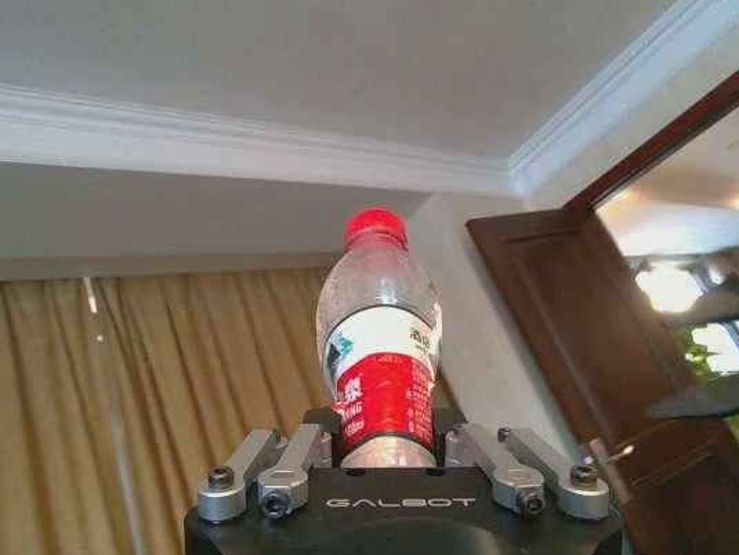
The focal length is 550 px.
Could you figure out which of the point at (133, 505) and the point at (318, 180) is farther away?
the point at (318, 180)
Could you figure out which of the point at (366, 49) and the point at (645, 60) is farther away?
the point at (645, 60)
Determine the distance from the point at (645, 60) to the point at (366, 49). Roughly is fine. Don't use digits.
one hundred twelve centimetres
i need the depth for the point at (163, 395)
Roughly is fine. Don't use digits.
one hundred eighty-four centimetres
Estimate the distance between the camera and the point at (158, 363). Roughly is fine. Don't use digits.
one hundred ninety centimetres
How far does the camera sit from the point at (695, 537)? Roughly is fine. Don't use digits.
one hundred seventy-three centimetres
